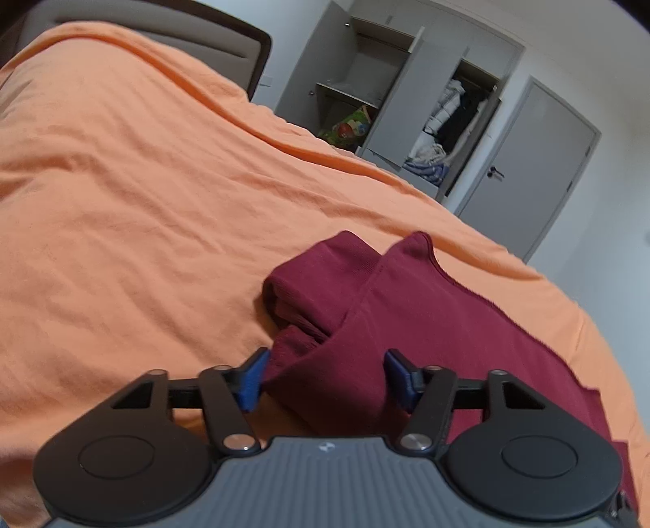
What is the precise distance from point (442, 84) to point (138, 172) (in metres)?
2.969

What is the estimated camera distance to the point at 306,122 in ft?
10.189

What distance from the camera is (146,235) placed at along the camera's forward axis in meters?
0.164

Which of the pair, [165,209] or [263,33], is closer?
[165,209]

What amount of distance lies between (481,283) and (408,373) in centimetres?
40.0

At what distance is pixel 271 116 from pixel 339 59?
283.0 centimetres

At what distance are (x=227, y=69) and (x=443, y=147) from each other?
207.2 cm

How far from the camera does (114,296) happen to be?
12.5 cm

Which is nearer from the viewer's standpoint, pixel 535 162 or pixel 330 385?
pixel 330 385

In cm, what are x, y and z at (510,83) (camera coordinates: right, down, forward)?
(172.8, -185.1, 199.5)

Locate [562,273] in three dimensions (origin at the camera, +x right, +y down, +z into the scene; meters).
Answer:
(2.415, -0.068, 2.398)

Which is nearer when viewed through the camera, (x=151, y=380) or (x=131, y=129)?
(x=151, y=380)

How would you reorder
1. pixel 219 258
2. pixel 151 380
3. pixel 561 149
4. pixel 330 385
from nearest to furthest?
pixel 151 380, pixel 330 385, pixel 219 258, pixel 561 149

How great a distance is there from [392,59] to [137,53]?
3459 millimetres

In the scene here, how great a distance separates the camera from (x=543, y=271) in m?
2.550

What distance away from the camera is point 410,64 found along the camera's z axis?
2.264m

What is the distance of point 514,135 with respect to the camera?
7.213ft

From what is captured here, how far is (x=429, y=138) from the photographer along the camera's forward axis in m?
2.578

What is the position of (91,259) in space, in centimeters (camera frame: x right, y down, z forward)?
(-12.6, -1.1, 12.5)

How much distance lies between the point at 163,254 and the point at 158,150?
0.436ft

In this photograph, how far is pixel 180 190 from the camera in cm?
22.3

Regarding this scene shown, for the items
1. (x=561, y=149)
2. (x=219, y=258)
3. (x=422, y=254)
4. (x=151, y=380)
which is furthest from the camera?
(x=561, y=149)

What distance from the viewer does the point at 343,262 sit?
25.3 cm
